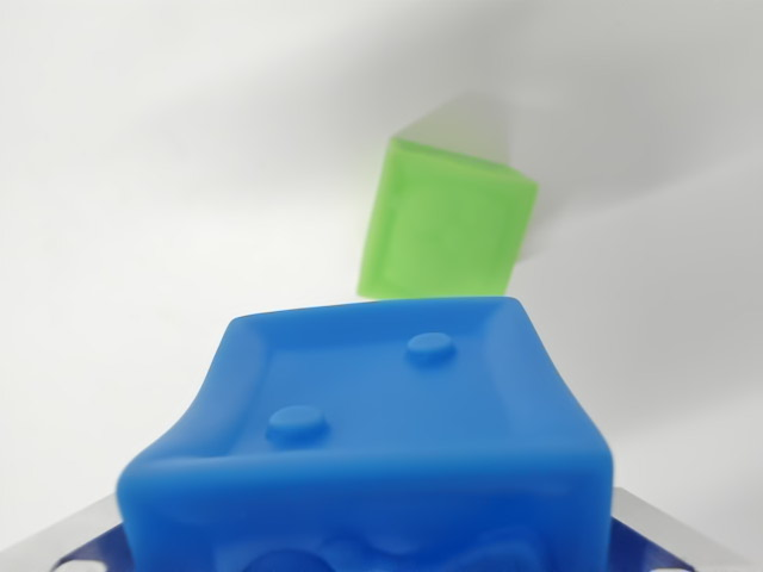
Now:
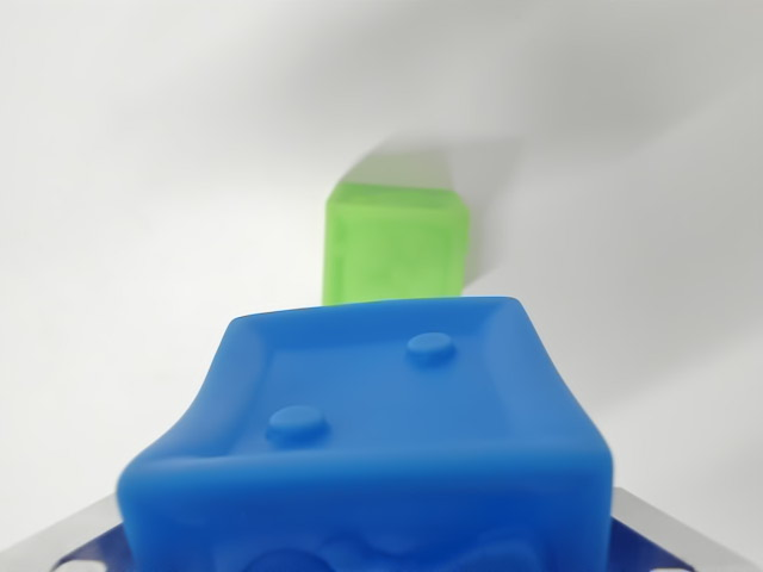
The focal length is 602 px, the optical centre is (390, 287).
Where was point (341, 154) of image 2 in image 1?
[398, 110]
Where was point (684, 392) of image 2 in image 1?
[701, 414]
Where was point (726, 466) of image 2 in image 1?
[728, 495]
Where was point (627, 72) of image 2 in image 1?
[706, 74]
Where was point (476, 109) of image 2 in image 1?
[546, 86]
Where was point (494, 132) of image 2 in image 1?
[560, 114]
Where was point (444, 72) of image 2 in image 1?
[521, 41]
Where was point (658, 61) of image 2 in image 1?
[738, 69]
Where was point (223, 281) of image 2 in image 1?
[249, 226]
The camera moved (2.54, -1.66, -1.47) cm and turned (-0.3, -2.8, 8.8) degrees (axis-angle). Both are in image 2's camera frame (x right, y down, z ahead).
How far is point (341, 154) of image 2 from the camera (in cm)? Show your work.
Same point in image 1: (398, 110)
Lens distortion: small
Corrected for the turn = (398, 110) rotated by (0.3, 2.8, -8.8) degrees = (400, 105)
Shift in x = 400 - 341 = 59 px
Pixels from centre = 400 - 390 = 10 px
Depth = (focal length · move right - pixels from centre · move ahead) / shift = (602 · 2.54 - 10 · (-1.47)) / 59 = (1529.08 - (-14.7)) / 59 = 1543.78 / 59 = 26.2 cm
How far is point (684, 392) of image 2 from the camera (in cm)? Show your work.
Same point in image 1: (701, 414)
Lens distortion: small
Corrected for the turn = (701, 414) rotated by (0.3, 2.8, -8.8) degrees = (755, 362)
Shift in x = 755 - 684 = 71 px
Pixels from centre = 755 - 390 = 365 px
Depth = (focal length · move right - pixels from centre · move ahead) / shift = (602 · 2.54 - 365 · (-1.47)) / 71 = (1529.08 - (-536.55)) / 71 = 2065.63 / 71 = 29.1 cm
